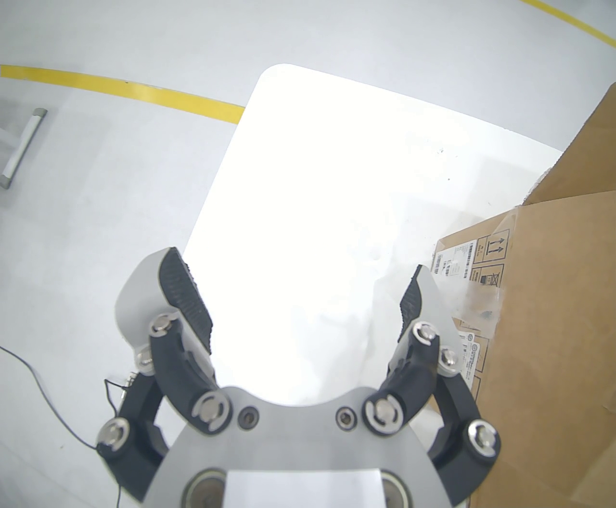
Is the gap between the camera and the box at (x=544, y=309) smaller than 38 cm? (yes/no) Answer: yes
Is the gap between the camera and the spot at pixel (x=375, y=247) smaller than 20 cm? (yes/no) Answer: no
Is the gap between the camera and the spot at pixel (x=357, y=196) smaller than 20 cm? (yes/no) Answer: no
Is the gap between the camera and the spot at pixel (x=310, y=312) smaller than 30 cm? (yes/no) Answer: no
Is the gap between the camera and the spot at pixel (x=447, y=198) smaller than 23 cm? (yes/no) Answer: no
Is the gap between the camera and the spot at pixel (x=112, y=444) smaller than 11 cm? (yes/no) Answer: yes
